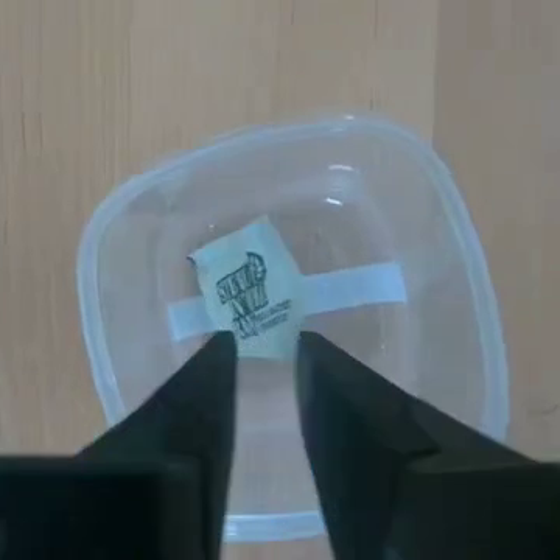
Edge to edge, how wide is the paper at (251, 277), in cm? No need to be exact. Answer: The physical width of the paper at (251, 277) comes out to 3 centimetres.
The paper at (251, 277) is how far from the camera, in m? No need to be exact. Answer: From where the picture was taken, the paper at (251, 277) is about 0.16 metres away.
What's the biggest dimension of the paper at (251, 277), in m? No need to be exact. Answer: The longest visible dimension of the paper at (251, 277) is 0.04 metres.
